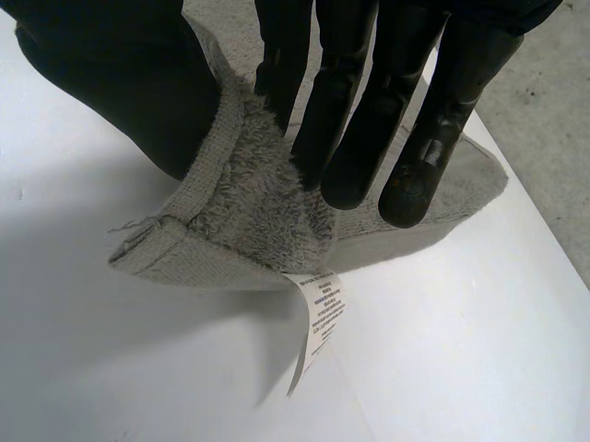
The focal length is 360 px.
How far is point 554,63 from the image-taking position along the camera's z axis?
20.59 inches

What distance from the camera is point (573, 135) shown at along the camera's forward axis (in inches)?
20.69

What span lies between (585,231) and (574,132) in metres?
0.149

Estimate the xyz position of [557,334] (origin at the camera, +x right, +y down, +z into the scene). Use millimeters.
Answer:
(313, 138, 423)

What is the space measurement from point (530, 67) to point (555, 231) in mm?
255

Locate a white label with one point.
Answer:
[318, 318]

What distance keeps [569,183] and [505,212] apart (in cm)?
14.6

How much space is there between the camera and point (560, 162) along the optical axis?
542 millimetres

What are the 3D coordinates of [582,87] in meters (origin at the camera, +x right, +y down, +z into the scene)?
(0.411, -0.186, 0.509)

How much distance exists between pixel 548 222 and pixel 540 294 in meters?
0.185

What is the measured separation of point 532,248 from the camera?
19.20 inches

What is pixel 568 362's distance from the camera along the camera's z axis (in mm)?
414

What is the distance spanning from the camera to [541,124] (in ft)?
1.801

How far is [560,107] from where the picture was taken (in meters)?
0.529

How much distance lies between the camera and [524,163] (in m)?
0.574
